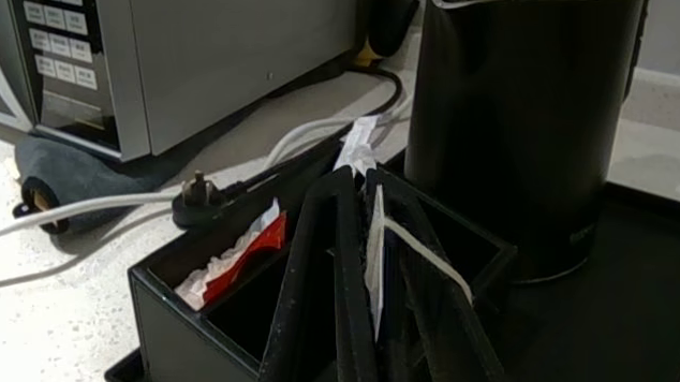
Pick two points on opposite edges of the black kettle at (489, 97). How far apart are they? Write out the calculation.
Actual size ≈ 11.6 cm
Opposite edges: (415, 88), (619, 114)
Size in the image = √((619 - 415)² + (114 - 88)²) = 206 px
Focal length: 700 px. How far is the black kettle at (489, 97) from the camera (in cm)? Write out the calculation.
Depth = focal length · actual size / size in the image = 700 · 11.6 / 206 = 39.4 cm
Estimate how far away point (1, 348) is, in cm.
39.7
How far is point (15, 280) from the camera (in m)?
0.448
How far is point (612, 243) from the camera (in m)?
0.465
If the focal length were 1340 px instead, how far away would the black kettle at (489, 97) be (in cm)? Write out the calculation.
Depth = focal length · actual size / size in the image = 1340 · 11.6 / 206 = 75.5 cm
